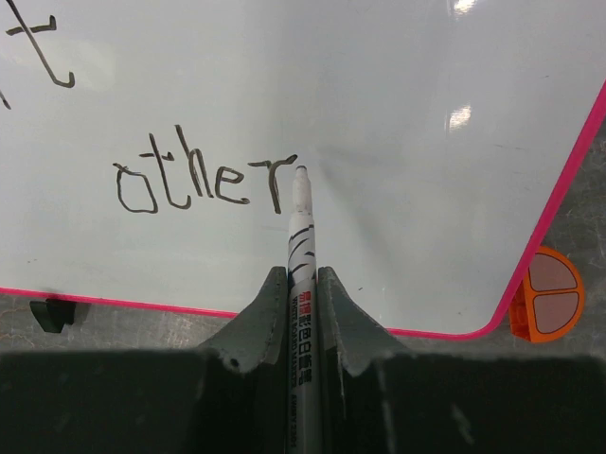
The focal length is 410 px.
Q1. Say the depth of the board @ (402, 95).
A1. 16.5 cm

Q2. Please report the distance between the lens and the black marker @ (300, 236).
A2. 14.1 cm

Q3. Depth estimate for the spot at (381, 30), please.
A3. 15.0 cm

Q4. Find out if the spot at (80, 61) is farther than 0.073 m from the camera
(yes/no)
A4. yes

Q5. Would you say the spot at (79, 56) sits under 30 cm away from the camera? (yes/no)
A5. yes

